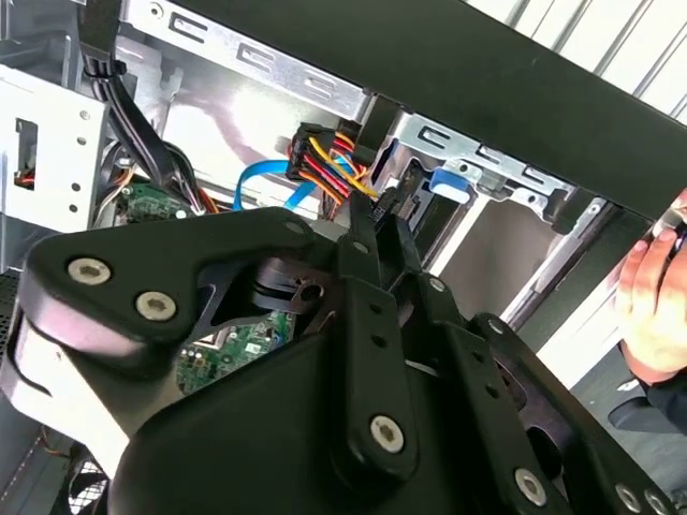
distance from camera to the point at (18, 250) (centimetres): 19.8
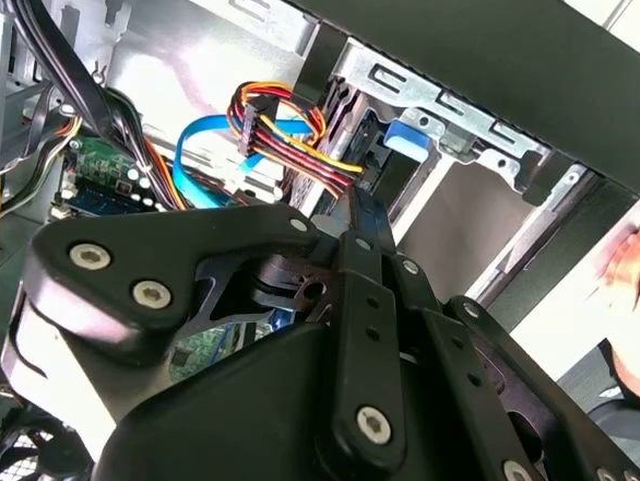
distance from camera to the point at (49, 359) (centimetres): 7.2
